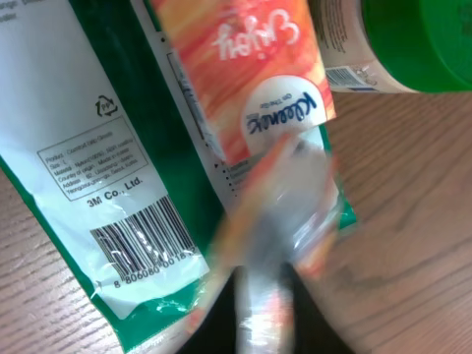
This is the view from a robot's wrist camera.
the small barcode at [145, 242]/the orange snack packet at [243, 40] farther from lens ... small barcode
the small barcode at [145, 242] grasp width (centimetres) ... 3.5
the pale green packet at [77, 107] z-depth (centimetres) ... 12.2
